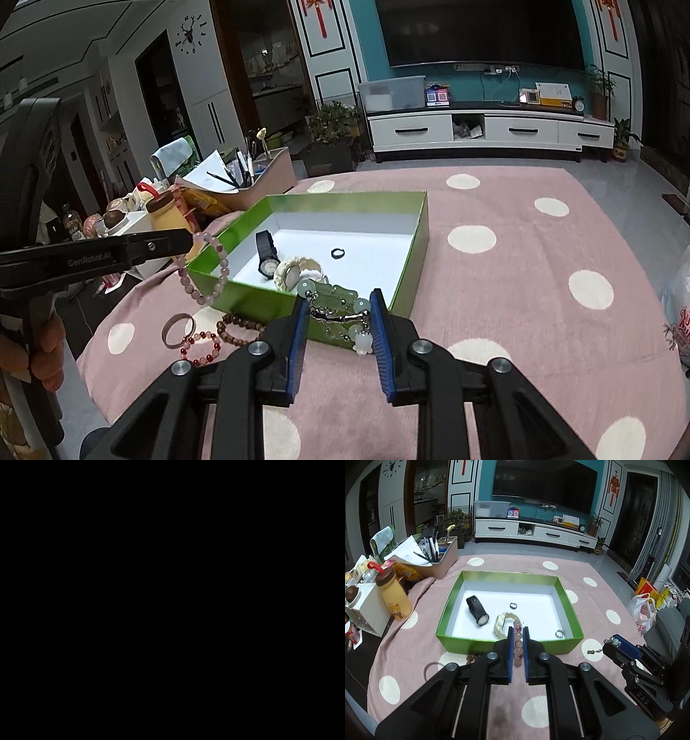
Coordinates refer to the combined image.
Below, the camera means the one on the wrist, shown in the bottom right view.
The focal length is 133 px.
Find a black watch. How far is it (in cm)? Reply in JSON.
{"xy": [478, 611], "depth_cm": 28.1}
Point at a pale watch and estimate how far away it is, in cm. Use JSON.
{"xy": [501, 623], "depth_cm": 27.1}
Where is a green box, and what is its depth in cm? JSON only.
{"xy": [485, 646], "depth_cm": 21.5}
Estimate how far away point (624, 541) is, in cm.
207.7
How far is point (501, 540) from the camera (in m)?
1.840
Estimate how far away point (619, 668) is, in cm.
23.6
